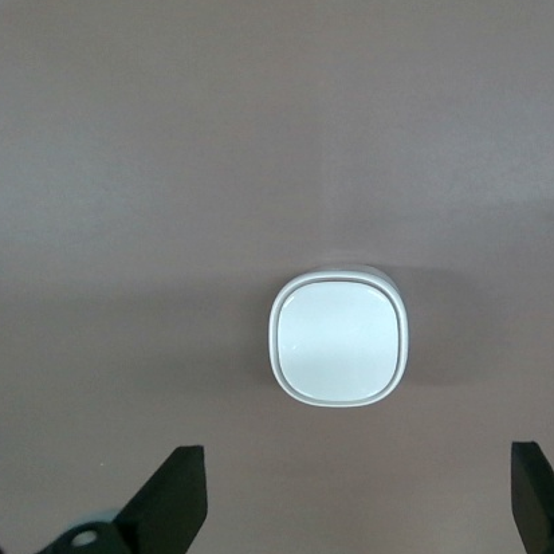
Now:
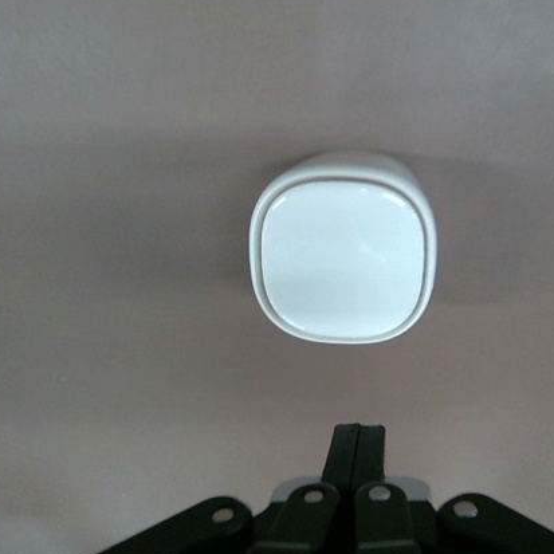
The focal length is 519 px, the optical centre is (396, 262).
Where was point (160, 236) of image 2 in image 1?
[193, 336]
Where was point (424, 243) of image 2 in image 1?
[397, 324]
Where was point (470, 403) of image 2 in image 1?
[451, 475]
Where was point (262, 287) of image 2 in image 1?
[277, 363]
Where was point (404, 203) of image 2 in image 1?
[382, 296]
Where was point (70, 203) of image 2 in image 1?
[124, 312]
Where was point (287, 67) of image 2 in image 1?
[297, 205]
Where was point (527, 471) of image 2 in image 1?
[509, 542]
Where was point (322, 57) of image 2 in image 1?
[322, 197]
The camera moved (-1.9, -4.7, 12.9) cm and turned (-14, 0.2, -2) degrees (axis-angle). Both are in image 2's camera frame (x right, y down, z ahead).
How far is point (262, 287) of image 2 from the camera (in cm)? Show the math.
Same point in image 1: (277, 363)
Lens distortion: small
Without the rotation = (277, 363) rotated by (14, -0.2, 2) degrees = (276, 231)
Shift in y = 231 - 287 = -56 px
Pixels from centre = 231 - 262 = -31 px
Depth = (focal length * move down - pixels from centre * move ahead) / shift = (519 * (-4.7) - (-31) * 12.9) / (-56) = (-2439.3 - (-399.9)) / (-56) = -2039.4 / (-56) = 36.4 cm
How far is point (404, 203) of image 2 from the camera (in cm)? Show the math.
Same point in image 1: (382, 296)
Lens distortion: small
Without the rotation = (382, 296) rotated by (14, -0.2, 2) degrees = (381, 168)
Shift in y = 168 - 203 = -35 px
Pixels from centre = 168 - 262 = -94 px
Depth = (focal length * move down - pixels from centre * move ahead) / shift = (519 * (-4.7) - (-94) * 12.9) / (-35) = (-2439.3 - (-1212.6)) / (-35) = -1226.7 / (-35) = 35.0 cm
